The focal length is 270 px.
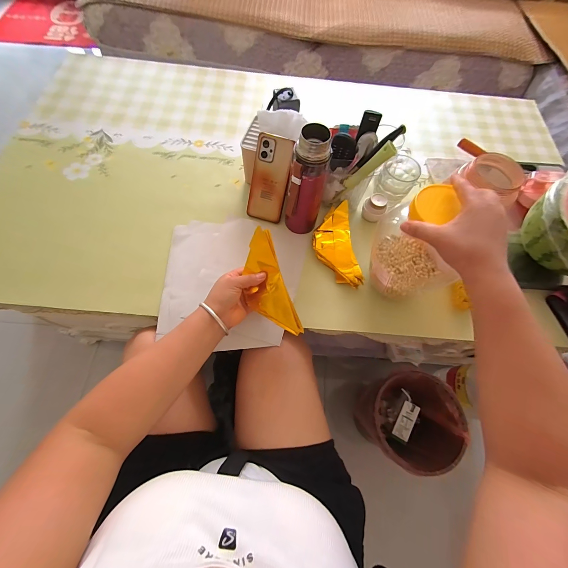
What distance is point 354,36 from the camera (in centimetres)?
106.0

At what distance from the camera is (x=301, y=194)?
0.491 metres

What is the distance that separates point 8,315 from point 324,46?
1.495m

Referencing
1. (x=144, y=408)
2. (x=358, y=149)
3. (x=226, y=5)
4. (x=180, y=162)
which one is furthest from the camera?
(x=226, y=5)

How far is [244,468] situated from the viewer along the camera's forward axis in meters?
0.415

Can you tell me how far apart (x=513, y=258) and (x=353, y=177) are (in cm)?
39.9

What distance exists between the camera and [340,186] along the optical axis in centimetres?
56.1

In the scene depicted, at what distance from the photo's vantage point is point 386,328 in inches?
20.05

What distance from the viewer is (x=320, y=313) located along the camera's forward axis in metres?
0.529

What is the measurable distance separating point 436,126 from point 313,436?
85.9cm

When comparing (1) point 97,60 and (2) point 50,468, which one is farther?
(1) point 97,60

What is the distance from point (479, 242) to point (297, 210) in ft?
1.022

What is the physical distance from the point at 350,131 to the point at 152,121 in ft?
1.659

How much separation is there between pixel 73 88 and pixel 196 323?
832 mm

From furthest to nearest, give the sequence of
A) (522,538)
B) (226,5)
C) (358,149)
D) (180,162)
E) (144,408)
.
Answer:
(226,5) → (180,162) → (358,149) → (144,408) → (522,538)

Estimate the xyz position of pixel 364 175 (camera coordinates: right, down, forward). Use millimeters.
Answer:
(161, -217, 533)

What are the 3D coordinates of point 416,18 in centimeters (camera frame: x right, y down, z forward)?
(55.9, -111.5, 112.3)

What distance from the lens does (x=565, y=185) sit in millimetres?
470

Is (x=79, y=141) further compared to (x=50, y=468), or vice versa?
(x=79, y=141)

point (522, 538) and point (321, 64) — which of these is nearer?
point (522, 538)

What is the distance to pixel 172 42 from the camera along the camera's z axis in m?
1.105

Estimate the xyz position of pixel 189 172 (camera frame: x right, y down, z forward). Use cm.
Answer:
(-22.7, -26.8, 63.8)

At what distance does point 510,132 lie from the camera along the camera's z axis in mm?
756
